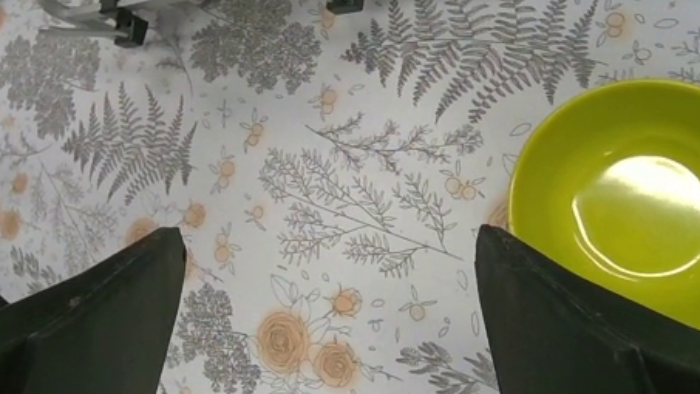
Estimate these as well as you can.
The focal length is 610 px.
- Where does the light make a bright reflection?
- There is a bright white glare on the inside of the bowl at the right.
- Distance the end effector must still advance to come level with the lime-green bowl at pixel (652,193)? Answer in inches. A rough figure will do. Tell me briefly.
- Roughly 4 inches.
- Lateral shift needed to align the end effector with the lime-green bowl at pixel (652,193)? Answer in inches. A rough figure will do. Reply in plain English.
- 6 inches to the right to line up with the lime-green bowl at pixel (652,193).
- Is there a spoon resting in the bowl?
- No, there is no spoon in the bowl.
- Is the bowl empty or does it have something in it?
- Empty
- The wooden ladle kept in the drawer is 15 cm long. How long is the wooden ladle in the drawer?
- The wooden ladle is 15 cm long.
